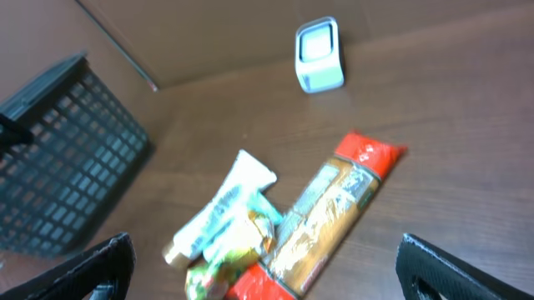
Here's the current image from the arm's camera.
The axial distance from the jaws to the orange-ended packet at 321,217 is 20.6 cm.
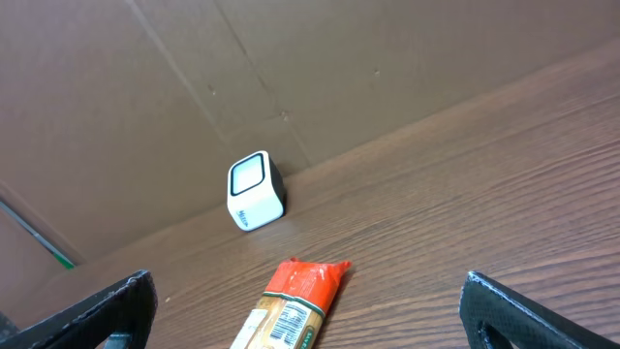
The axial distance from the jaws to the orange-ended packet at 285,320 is 14.0 cm.
